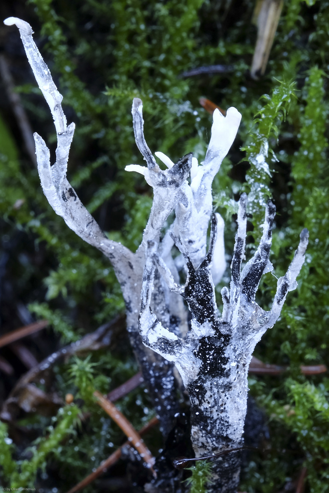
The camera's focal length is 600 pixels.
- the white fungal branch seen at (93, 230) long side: 4.6 cm
